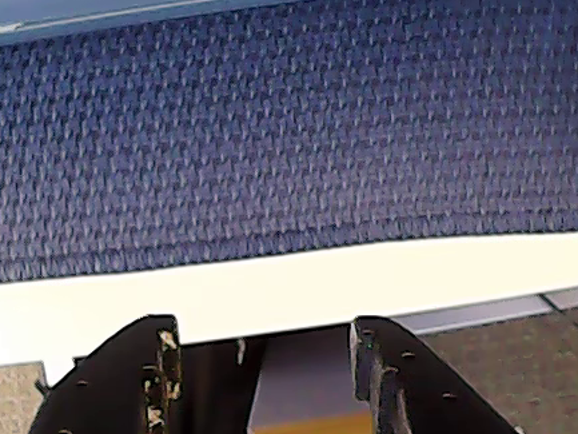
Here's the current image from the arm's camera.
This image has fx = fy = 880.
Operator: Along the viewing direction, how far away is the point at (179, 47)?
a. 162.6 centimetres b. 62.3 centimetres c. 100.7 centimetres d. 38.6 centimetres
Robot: d.
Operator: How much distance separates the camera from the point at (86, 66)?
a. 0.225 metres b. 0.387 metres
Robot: b.
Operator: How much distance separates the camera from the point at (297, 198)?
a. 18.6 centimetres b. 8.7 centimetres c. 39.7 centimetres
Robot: c.
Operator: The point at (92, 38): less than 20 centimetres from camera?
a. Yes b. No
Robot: b.
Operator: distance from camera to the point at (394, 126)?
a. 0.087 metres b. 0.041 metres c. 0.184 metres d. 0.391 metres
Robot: d.
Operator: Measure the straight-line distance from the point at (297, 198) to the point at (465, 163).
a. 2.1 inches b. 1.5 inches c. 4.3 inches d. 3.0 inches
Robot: d.
